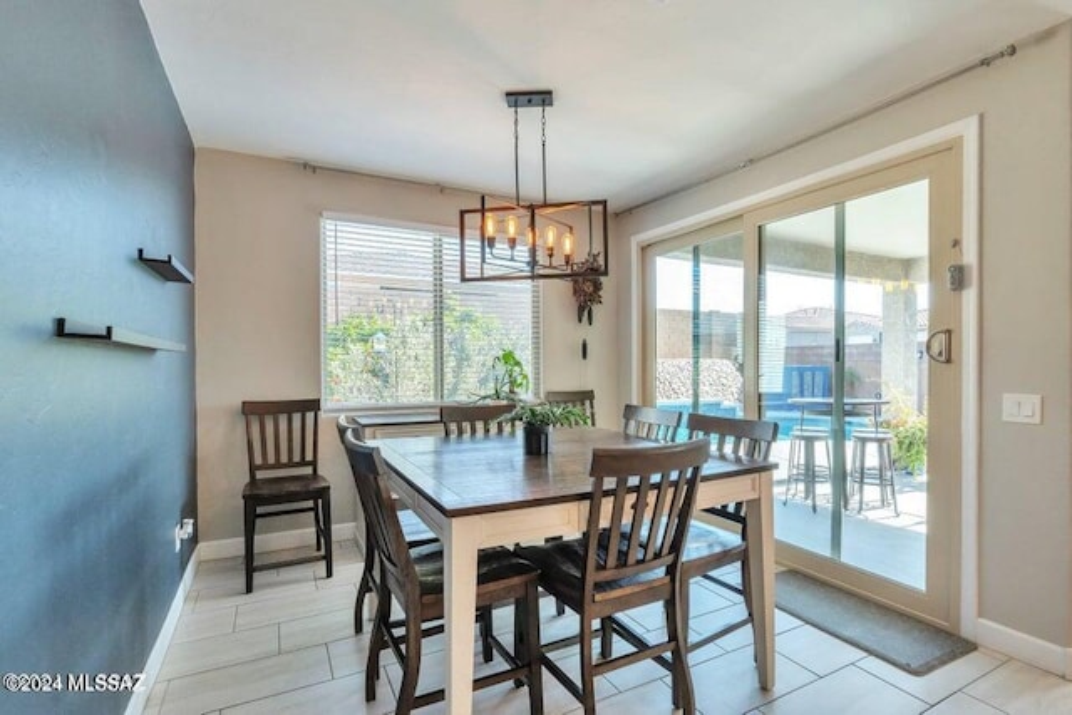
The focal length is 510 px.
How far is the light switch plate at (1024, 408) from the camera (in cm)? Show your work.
Opposite edges: (1001, 408), (1042, 408)
True size ≈ 17.2 cm
Apparent size = 1042 - 1001 = 41 px
Depth = focal length * true size / apparent size = 510 * 17.2 / 41 = 214.0 cm
